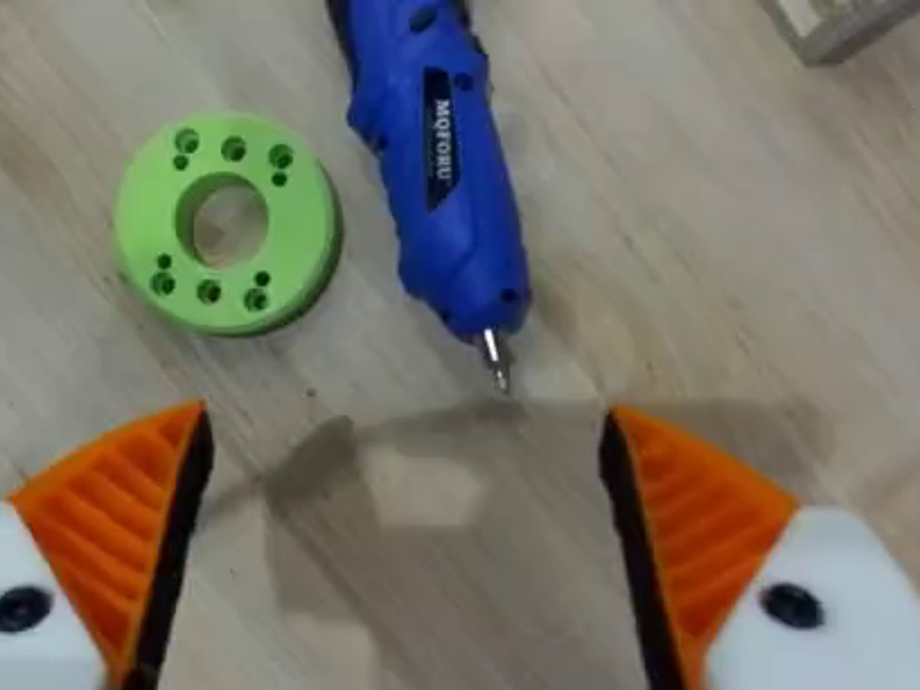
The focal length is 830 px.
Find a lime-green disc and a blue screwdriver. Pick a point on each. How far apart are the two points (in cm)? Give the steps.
Lime-green disc: at (222, 149), depth ≈ 32.7 cm
Blue screwdriver: at (422, 116), depth ≈ 29.8 cm
Offset across the image ≈ 7.8 cm
Depth offset = 32.7 - 29.8 = 2.9 cm
Straight-line distance = √(offset across the image² + depth offset²) = √(7.8² + 2.9²) = 8.3 cm
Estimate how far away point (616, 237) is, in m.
0.34
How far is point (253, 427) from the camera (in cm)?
34.5
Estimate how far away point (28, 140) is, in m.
0.35
